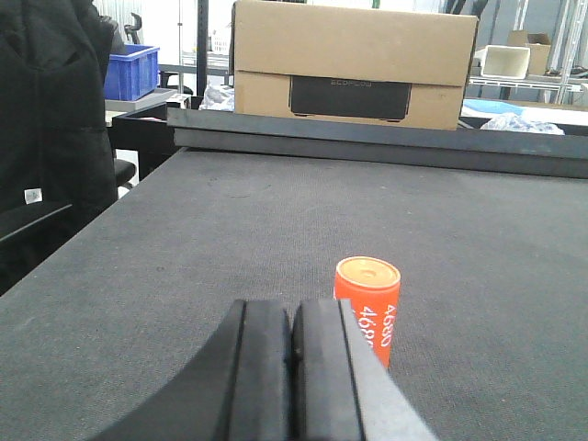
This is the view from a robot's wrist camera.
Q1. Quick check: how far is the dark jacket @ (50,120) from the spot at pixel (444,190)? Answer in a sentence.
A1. The Euclidean distance from the dark jacket @ (50,120) to the spot at pixel (444,190) measures 76.9 cm.

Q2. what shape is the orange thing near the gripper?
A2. an upright cylinder

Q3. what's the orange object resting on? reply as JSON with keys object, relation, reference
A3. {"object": "orange object", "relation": "on", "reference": "dark grey tabletop"}

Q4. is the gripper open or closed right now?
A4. The gripper is closed.

